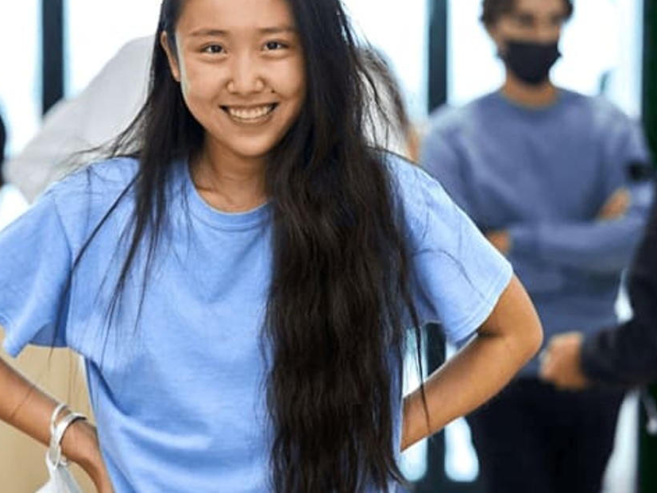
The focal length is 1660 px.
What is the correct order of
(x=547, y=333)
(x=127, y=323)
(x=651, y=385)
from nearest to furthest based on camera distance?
(x=127, y=323) → (x=547, y=333) → (x=651, y=385)

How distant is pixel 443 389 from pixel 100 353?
382 mm

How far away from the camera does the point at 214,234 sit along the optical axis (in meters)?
1.58

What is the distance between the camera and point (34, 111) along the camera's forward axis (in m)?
5.14

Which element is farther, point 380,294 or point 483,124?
point 483,124

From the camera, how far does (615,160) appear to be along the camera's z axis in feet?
11.1

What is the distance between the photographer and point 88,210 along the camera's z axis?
159 centimetres

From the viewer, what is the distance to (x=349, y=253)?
1.59 meters

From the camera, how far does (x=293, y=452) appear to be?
156cm

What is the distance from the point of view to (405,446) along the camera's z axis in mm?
1701

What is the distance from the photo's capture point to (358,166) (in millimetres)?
1613

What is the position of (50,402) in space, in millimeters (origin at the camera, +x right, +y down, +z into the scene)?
(-290, 163, 1739)

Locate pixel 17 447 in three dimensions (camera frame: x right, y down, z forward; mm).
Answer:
(-739, 478, 3977)

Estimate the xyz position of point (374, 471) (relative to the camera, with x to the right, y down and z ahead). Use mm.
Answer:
(44, 217, 1593)

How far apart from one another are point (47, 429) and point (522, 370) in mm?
1707

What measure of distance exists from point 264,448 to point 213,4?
42 centimetres

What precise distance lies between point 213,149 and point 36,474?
2.49 meters

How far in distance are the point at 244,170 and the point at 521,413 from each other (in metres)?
1.79

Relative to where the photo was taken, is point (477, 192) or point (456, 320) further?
point (477, 192)

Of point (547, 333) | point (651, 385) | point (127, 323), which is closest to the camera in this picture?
point (127, 323)

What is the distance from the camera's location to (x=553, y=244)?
3267 mm

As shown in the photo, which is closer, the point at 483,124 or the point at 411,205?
the point at 411,205

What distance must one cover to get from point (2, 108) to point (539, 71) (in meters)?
2.13
